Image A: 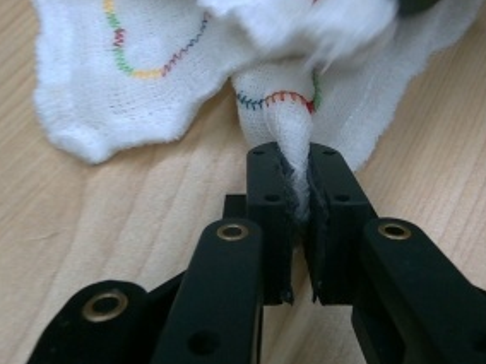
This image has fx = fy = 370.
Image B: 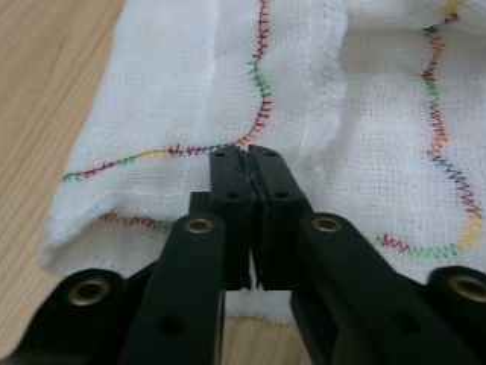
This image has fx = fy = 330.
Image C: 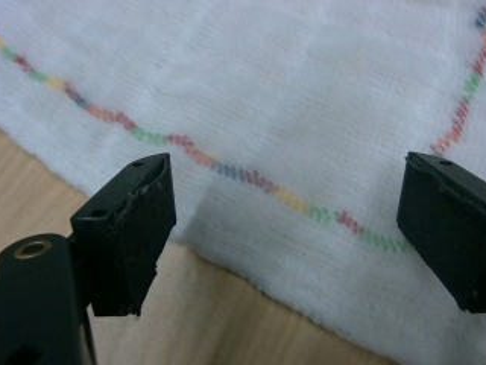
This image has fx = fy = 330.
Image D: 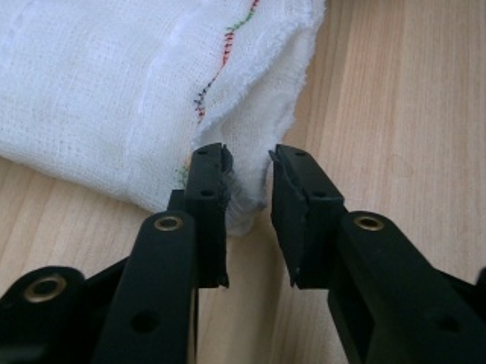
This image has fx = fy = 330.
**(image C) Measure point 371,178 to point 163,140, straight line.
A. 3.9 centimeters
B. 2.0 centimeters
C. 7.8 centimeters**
C.

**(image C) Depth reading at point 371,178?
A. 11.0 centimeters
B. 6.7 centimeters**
A.

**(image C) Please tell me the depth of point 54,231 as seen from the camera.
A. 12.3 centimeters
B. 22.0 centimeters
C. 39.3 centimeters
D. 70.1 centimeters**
A.

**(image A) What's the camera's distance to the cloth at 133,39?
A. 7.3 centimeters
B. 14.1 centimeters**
B.

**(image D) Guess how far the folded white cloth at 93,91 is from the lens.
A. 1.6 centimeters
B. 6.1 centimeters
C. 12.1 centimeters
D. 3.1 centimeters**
C.

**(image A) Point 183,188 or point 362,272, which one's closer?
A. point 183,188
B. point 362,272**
B.

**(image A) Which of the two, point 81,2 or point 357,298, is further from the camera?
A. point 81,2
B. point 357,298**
A.

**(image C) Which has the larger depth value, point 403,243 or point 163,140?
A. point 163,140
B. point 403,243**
A.

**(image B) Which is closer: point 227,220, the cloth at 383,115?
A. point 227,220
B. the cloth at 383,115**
A.

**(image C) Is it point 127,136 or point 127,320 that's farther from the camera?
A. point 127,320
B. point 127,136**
B.

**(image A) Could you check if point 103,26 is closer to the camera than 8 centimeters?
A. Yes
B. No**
B.

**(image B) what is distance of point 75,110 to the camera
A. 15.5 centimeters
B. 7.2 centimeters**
A.

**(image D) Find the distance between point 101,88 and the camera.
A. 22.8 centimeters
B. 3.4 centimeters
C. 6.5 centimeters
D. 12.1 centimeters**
D.

